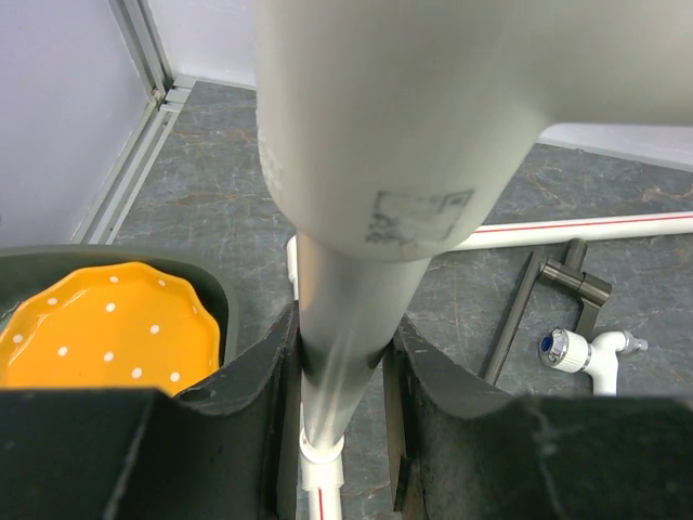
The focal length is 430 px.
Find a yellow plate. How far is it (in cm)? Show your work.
Pixel: (123, 324)
Opposite edges: (10, 322), (218, 330)
Size in the image = √((218 - 10)² + (330 - 322)²) = 208 px
Real size ≈ 17.5 cm
Distance = focal length · real size / size in the image = 430 · 17.5 / 208 = 36.2 cm
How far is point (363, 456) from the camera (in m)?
0.361
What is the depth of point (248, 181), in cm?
48.9
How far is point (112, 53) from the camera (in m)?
0.500
